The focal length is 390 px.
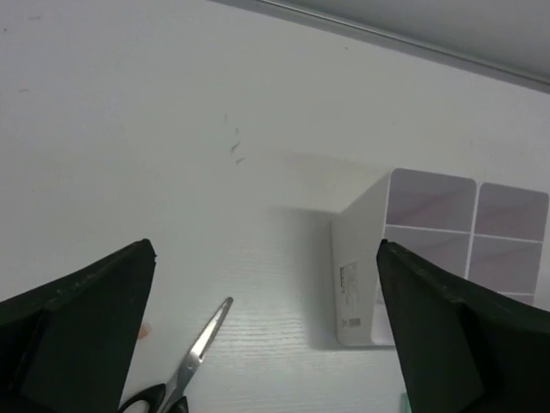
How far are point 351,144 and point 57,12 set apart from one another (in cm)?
37.7

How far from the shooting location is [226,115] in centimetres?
46.0

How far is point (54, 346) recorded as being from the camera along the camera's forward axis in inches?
3.38

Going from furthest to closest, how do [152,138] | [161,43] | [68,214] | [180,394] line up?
1. [161,43]
2. [152,138]
3. [68,214]
4. [180,394]

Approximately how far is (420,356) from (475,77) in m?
0.661

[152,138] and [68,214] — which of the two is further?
[152,138]

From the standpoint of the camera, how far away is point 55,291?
0.096 metres

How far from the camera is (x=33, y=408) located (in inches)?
3.11

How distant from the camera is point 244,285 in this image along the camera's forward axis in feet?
1.303

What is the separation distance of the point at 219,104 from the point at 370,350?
0.325 metres

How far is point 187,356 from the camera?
357 mm

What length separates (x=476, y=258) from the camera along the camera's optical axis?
45.4 cm

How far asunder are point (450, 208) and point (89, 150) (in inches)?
14.56

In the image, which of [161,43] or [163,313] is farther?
[161,43]

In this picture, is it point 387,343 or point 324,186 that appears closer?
point 387,343

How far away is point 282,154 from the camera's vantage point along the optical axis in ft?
1.530

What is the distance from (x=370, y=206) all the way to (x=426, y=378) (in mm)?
272

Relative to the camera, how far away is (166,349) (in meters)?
0.354

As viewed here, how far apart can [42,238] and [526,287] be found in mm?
481

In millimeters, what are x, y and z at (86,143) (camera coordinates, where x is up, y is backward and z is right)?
(64, -397, -192)

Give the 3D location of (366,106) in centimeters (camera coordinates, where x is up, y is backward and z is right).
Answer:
(13.9, -53.5, 12.6)

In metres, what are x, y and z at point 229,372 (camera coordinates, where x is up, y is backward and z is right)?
(-0.154, -0.364, -0.042)

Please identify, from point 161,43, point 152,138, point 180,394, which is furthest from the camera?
point 161,43
